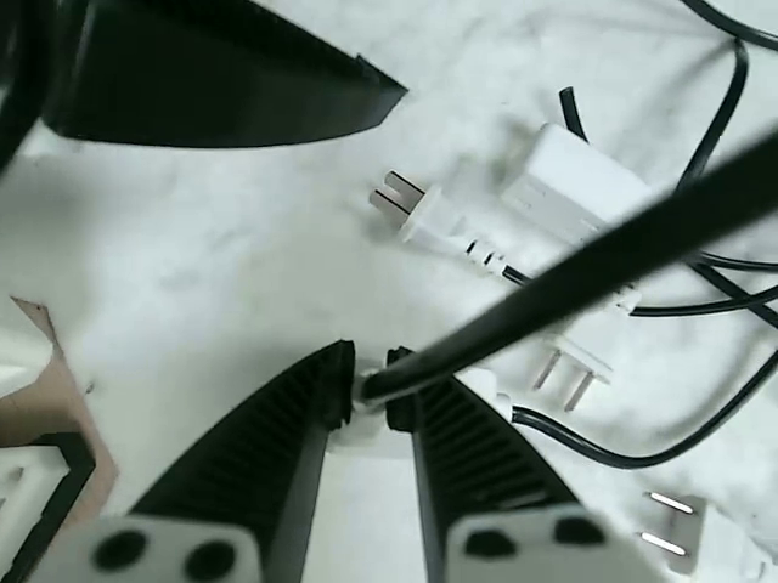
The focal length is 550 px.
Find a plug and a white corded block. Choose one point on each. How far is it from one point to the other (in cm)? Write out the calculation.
Plug: at (587, 339), depth ≈ 17.7 cm
White corded block: at (26, 346), depth ≈ 15.9 cm
Offset across the image ≈ 16.8 cm
Depth offset = 17.7 - 15.9 = 1.8 cm
Distance = √(offset across the image² + depth offset²) = √(16.8² + 1.8²) = 16.9 cm
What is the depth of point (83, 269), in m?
0.20
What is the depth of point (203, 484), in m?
0.09
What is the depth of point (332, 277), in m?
0.20
